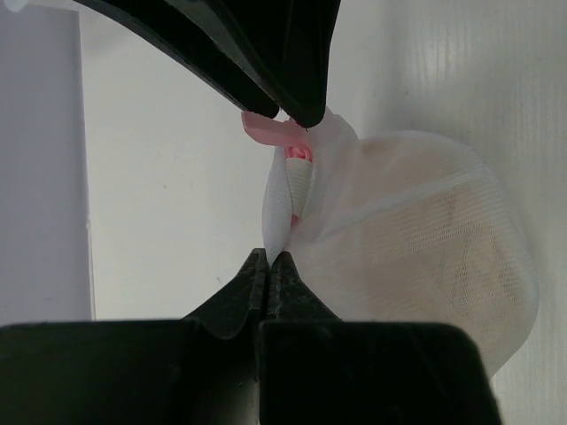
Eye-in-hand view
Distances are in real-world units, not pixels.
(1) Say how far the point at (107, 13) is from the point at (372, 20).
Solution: Approximately 237mm.
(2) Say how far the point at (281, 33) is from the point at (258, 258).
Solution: Approximately 77mm.
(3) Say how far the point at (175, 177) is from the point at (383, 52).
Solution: Approximately 279mm.
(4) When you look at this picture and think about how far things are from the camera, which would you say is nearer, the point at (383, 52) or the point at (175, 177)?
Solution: The point at (383, 52) is nearer.
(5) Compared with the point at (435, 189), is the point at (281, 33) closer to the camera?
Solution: yes
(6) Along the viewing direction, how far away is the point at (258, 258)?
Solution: About 128mm from the camera.
